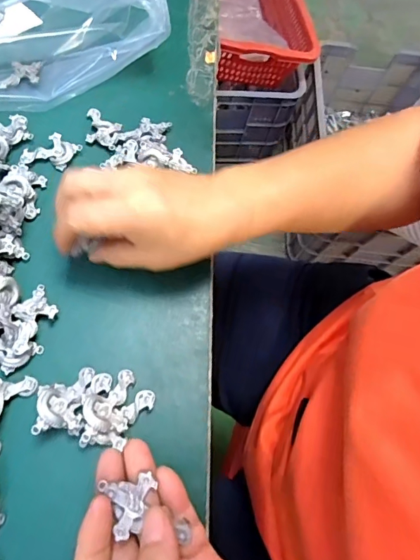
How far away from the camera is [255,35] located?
3.270 ft

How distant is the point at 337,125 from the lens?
1.168m

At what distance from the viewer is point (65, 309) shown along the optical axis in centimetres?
32.6

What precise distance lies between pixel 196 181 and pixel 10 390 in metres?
0.185

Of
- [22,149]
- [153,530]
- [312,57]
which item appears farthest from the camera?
[312,57]

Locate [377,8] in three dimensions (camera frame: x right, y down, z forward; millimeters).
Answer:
(571, -927, 1377)

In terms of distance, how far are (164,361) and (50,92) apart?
0.875 feet

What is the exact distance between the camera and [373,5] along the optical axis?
54.26 inches

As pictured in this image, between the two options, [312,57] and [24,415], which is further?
[312,57]

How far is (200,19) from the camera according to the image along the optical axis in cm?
43.4

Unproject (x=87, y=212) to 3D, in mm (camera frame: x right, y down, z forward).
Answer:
(-77, -43, 262)

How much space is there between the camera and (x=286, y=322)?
470 mm

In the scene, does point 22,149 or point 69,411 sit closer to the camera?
point 69,411

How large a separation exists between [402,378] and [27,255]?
258 mm

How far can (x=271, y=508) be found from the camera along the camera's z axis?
0.374 m

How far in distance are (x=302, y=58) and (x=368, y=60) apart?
562mm

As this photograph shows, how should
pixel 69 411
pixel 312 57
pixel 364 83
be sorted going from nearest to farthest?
pixel 69 411
pixel 312 57
pixel 364 83

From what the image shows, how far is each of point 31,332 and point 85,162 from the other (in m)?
0.152

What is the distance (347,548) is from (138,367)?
0.153 meters

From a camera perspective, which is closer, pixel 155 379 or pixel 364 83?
pixel 155 379

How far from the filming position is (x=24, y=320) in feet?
1.001

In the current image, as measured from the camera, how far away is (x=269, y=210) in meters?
0.300

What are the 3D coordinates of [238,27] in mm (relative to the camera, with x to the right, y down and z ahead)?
(72, -634, 993)
